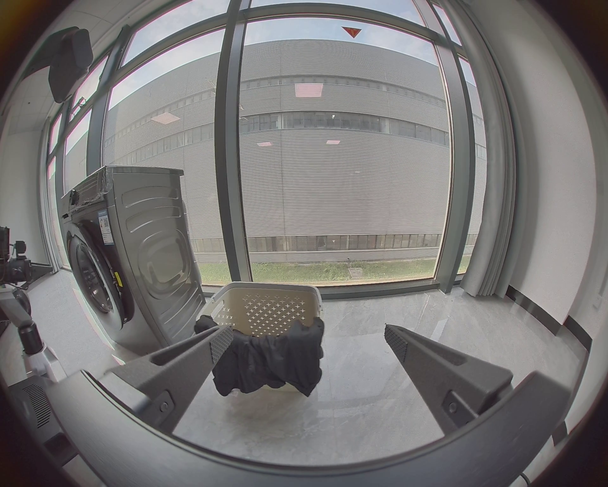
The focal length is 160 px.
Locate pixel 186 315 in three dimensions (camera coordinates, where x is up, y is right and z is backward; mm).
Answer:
(-336, -551, -632)

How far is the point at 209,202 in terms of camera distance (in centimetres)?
91.7

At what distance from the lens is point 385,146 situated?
0.831 m

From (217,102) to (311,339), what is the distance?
3.570 feet

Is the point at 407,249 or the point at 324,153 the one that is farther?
the point at 407,249

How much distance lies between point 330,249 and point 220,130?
916mm

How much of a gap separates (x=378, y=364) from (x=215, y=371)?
2.096 ft

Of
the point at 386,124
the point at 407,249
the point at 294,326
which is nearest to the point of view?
the point at 294,326

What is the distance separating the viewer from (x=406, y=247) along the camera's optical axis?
1039mm

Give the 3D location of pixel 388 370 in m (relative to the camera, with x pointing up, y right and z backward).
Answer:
(-0.537, 0.357, -0.543)

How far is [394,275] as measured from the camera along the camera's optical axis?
1.107m

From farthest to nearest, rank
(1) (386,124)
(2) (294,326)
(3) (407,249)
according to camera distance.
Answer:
(3) (407,249)
(1) (386,124)
(2) (294,326)

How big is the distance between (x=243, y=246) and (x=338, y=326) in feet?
2.357

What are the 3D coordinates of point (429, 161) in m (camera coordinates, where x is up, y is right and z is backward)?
(0.538, 0.823, -0.849)

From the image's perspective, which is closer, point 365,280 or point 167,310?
point 167,310

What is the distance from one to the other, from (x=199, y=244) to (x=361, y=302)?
1146 mm

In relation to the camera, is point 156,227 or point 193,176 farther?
point 193,176

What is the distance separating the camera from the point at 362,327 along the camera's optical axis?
800 mm

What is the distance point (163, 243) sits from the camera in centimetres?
53.2

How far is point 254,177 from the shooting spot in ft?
2.912

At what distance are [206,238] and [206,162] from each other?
1.577ft

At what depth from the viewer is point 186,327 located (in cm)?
61.6

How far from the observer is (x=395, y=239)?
3.344ft
